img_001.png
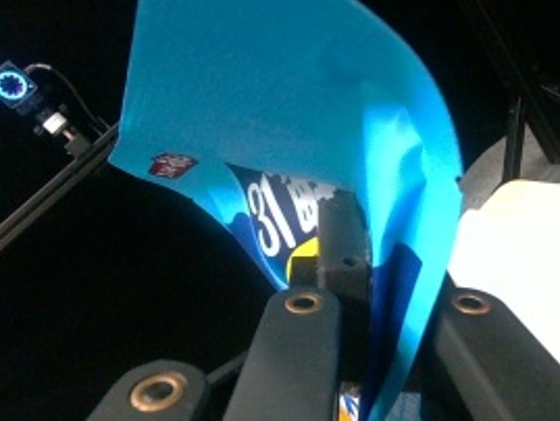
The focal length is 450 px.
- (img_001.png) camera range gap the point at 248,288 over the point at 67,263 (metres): 0.164
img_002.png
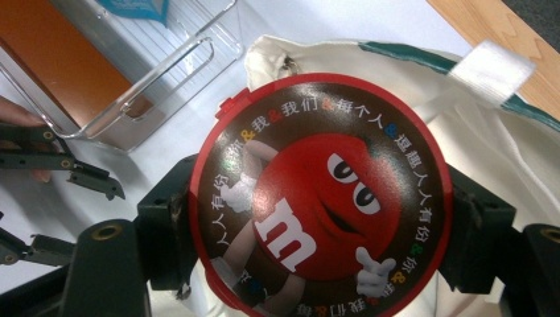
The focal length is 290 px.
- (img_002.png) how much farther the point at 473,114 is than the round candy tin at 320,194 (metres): 0.101
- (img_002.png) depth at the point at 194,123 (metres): 0.267
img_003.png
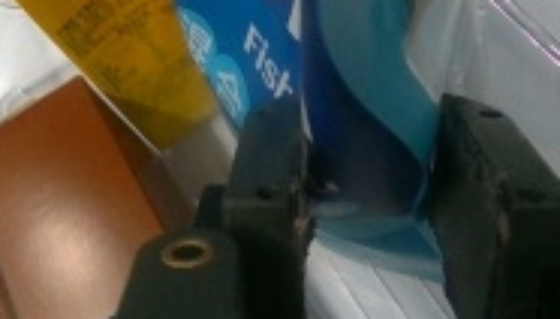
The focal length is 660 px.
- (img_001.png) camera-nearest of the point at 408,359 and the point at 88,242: point at 408,359
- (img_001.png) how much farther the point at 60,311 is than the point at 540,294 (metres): 0.685
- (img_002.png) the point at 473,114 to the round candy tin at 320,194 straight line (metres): 0.152
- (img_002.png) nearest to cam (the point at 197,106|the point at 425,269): point at 425,269
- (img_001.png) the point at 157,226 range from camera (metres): 1.126
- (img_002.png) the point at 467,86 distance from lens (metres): 0.119
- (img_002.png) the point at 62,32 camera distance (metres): 0.211
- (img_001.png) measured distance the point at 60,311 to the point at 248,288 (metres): 0.449
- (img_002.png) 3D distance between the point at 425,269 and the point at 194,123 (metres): 0.234
